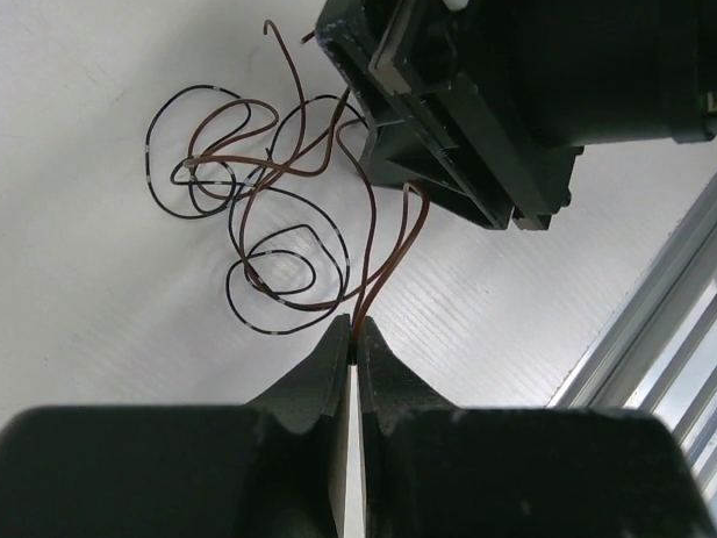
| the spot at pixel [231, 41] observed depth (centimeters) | 22 |
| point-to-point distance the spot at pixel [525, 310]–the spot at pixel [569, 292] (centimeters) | 3 |
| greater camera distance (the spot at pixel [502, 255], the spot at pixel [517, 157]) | spot at pixel [502, 255] |
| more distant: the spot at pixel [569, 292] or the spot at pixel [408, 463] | spot at pixel [569, 292] |
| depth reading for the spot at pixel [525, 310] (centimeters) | 25 |
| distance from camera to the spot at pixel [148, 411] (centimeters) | 3 |
